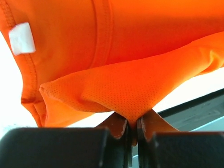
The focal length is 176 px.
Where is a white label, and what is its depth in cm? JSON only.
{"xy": [21, 39], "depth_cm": 13.8}
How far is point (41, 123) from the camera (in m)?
0.201
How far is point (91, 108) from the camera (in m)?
0.113
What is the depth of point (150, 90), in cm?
11.4
